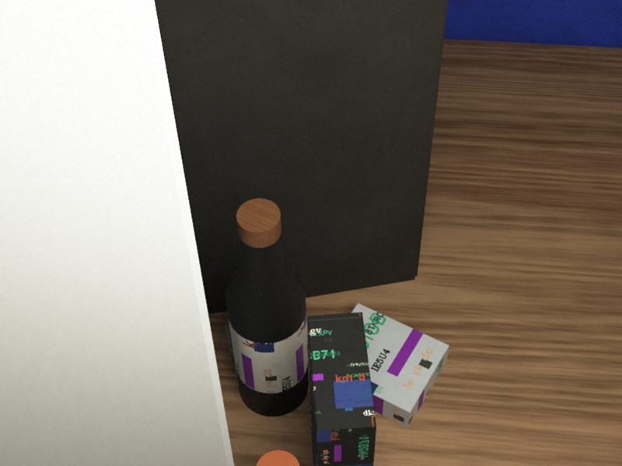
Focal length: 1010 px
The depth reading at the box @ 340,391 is 656 mm.
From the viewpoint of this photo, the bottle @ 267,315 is 737 mm away.
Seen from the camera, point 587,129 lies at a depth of 1051 mm.
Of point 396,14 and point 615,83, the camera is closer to point 396,14.
